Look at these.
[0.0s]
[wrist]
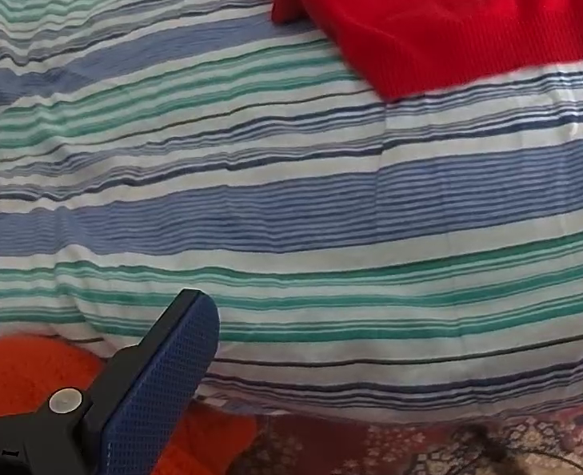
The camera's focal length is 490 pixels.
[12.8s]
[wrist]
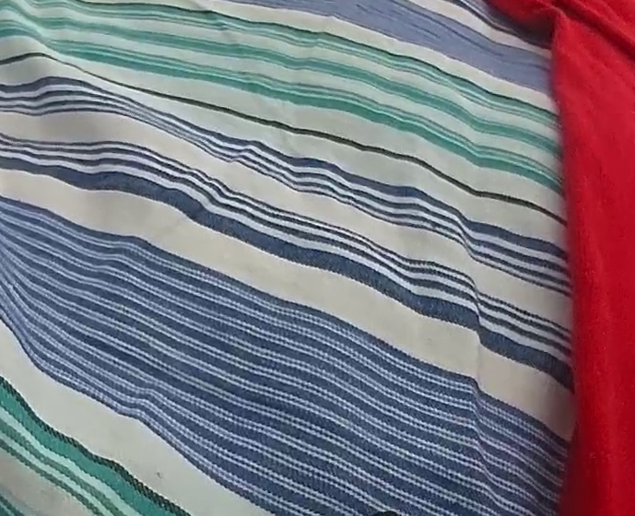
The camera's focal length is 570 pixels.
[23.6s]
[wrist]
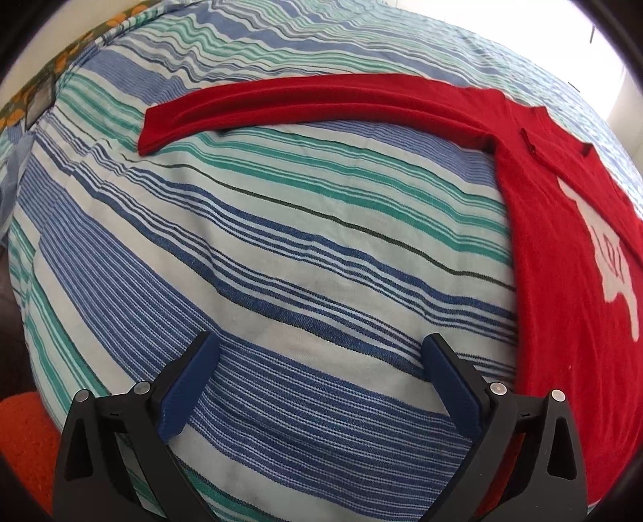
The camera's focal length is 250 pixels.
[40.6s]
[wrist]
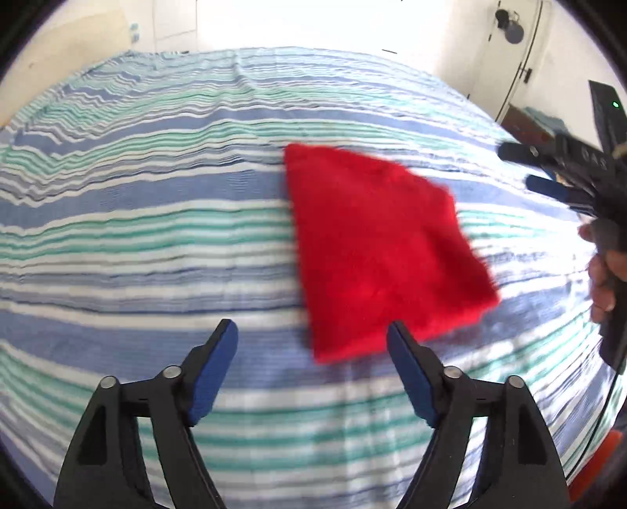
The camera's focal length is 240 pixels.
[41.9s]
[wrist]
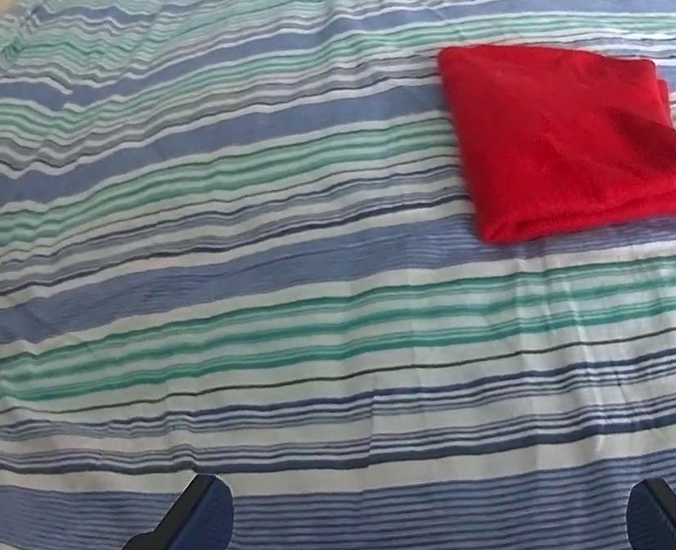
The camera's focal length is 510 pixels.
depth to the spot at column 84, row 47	865 millimetres
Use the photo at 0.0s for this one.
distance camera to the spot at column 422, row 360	270 millimetres
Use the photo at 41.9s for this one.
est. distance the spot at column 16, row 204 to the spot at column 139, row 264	297 millimetres
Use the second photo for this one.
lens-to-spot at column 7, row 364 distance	135 millimetres
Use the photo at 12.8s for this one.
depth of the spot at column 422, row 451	151 millimetres
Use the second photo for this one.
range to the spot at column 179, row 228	185 millimetres
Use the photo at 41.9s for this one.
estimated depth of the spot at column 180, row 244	523 millimetres
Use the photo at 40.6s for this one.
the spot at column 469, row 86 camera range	2027 millimetres
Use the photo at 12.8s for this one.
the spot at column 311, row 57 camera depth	251 millimetres
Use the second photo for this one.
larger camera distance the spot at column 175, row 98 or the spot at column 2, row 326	the spot at column 175, row 98
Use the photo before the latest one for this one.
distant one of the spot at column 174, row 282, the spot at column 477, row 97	the spot at column 477, row 97
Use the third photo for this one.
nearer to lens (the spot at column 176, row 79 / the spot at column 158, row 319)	the spot at column 158, row 319
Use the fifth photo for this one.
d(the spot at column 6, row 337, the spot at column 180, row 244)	260 millimetres
